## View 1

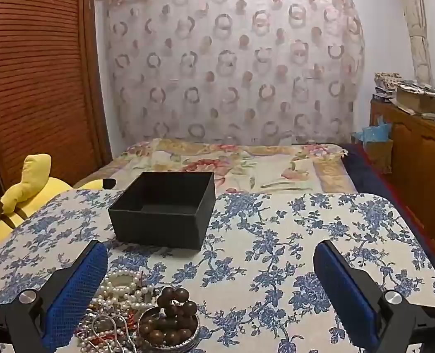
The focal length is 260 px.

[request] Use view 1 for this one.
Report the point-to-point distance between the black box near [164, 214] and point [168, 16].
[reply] Close to 218.2 centimetres.
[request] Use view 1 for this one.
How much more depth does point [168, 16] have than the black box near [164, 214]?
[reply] Point [168, 16] is 158.3 centimetres farther back.
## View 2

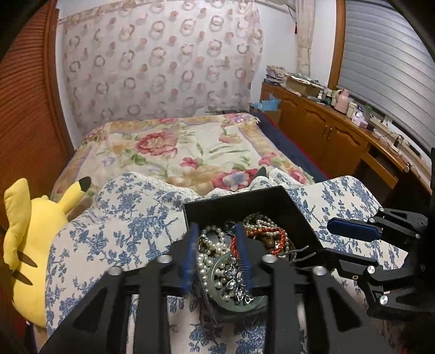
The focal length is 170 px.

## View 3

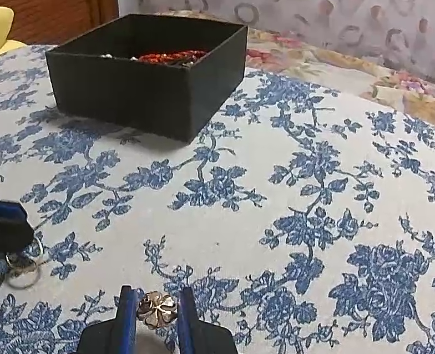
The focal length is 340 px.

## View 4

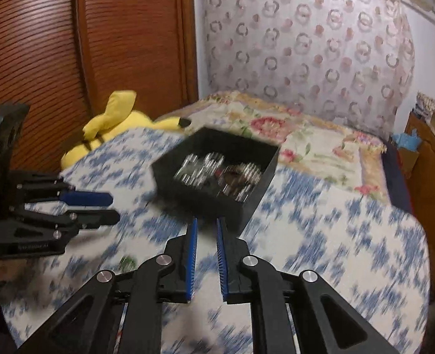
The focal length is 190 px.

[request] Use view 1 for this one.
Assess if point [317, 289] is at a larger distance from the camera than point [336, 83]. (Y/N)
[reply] N
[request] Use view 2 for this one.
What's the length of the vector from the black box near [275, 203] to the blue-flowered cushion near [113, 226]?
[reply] Just about 23.2 centimetres.
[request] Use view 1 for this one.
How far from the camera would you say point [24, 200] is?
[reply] 61.3 centimetres.
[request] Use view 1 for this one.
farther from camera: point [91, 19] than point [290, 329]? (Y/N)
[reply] Y
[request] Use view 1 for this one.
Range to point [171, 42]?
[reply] 198.9 centimetres, roughly.
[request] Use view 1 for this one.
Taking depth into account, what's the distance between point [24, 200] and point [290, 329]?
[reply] I get 77.5 centimetres.
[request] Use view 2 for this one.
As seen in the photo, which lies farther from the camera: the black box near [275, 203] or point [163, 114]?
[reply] Point [163, 114] is more distant.
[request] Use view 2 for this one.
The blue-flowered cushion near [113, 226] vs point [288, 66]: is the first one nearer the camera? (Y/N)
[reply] Y
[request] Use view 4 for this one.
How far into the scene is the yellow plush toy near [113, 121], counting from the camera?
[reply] It's 60.0 centimetres away.
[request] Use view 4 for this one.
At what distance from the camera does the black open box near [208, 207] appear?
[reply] Maybe 21.0 centimetres.
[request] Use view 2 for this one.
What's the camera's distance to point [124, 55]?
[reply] Approximately 113.1 centimetres.
